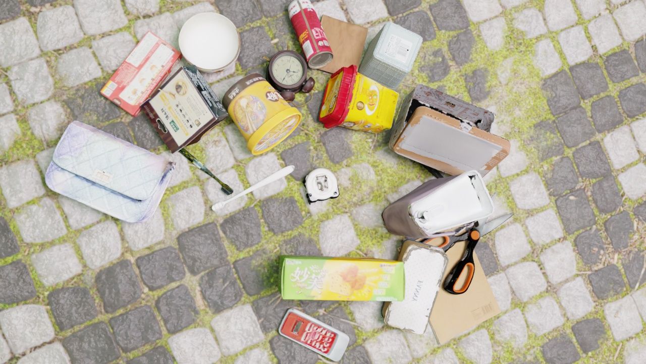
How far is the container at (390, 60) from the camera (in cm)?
91.6
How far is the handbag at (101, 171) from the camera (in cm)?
84.0
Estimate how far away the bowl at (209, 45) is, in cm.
89.2
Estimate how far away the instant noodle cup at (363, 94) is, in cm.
90.5
